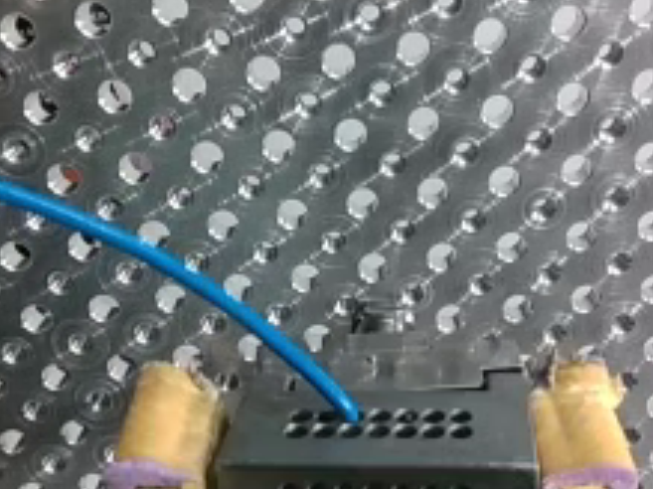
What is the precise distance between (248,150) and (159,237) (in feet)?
0.118

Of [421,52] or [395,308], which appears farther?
[395,308]

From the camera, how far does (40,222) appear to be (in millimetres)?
250

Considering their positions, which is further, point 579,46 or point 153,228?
point 153,228

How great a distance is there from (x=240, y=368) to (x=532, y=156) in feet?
0.338

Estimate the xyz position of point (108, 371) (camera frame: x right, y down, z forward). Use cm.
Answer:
(-6.4, 3.7, 26.6)

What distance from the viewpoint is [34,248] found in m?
0.253

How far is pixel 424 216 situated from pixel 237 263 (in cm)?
5.4

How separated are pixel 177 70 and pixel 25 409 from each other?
114mm

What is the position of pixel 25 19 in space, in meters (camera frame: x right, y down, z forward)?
(-0.075, -0.056, 0.230)

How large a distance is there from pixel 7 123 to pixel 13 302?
5.2 centimetres

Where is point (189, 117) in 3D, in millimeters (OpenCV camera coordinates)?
(-36, -33, 238)

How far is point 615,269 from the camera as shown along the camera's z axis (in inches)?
9.89

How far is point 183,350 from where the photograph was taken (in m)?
0.262

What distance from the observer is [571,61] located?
0.229m

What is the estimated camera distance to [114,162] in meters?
0.243

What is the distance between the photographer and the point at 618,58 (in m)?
0.229

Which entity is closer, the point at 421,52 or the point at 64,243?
the point at 421,52

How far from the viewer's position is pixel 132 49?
0.760 feet

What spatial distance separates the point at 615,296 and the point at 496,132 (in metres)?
0.060

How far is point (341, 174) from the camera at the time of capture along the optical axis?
242 mm
